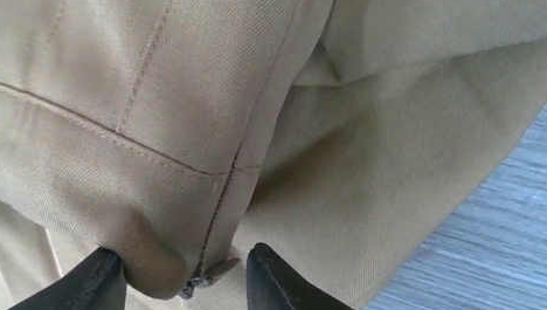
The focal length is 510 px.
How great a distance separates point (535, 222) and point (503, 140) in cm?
3.3

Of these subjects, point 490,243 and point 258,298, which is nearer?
point 258,298

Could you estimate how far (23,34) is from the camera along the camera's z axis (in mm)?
132

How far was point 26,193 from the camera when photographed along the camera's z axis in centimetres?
13.0

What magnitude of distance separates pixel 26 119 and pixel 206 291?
0.098 metres

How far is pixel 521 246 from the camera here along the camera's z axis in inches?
6.72

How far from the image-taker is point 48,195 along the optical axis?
0.129 meters

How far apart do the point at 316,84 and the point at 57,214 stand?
0.090 meters

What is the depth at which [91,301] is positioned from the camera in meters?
0.095

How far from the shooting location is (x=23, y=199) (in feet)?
0.431

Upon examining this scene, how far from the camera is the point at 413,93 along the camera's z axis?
0.162m

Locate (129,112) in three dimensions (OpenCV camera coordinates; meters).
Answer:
(-0.037, -0.011, 0.127)

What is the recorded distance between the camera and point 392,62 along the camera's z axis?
0.152m

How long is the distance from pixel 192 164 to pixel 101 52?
0.125ft

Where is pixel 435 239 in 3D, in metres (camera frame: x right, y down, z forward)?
(0.053, 0.028, 0.177)

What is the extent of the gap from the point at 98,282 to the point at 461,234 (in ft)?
0.397

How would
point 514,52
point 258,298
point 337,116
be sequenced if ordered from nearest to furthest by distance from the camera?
point 258,298 → point 514,52 → point 337,116

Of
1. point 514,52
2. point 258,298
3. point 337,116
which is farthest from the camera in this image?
point 337,116

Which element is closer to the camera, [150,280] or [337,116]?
[150,280]

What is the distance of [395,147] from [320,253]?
0.142ft

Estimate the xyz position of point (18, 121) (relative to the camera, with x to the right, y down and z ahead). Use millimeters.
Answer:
(-69, -10, 129)

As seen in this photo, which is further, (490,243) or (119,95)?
(490,243)

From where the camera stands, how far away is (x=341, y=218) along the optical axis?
6.71 inches
